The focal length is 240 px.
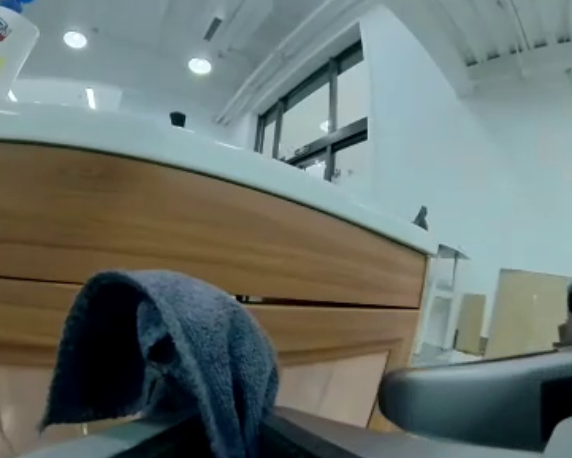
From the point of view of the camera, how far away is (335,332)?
199 millimetres

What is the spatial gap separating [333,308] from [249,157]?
0.451 feet

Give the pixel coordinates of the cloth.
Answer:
(179, 346)

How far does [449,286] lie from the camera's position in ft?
5.95

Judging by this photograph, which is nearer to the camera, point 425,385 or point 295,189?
point 425,385

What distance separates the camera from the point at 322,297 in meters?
0.19

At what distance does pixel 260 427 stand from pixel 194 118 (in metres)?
6.86

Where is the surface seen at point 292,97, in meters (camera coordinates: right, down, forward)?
(0.212, -2.890, 5.244)

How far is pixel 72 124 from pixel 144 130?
4.0 centimetres

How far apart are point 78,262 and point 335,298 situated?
0.19 metres

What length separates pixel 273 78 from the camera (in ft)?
16.44

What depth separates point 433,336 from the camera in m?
1.84

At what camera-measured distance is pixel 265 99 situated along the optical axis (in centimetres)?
554.9

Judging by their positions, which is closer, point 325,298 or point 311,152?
point 325,298

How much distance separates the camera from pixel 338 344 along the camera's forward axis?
20.1cm

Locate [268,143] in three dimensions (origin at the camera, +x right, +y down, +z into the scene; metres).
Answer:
(-0.365, -2.021, 5.722)

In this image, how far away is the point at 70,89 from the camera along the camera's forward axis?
3.92m

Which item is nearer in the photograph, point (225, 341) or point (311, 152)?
point (225, 341)
